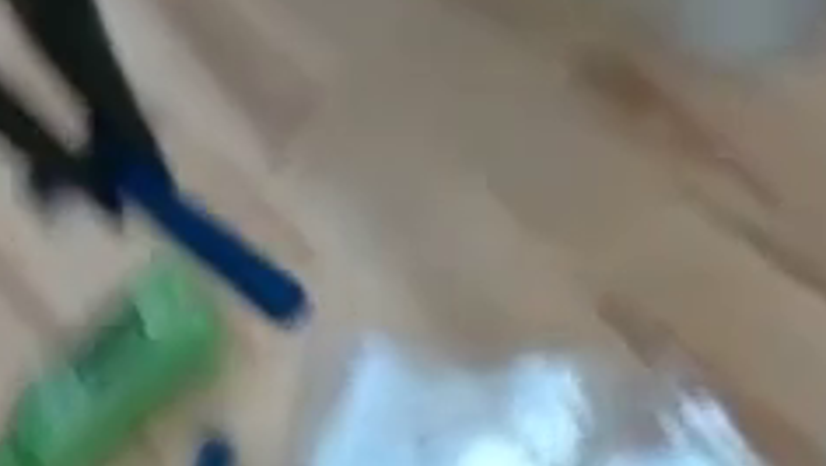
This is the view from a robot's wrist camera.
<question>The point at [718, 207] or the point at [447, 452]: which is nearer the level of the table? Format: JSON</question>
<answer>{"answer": "point at [718, 207]"}</answer>
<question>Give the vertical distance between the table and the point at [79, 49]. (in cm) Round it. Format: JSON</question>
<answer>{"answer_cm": 13}</answer>
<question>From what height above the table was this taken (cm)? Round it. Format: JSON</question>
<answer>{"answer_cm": 31}</answer>
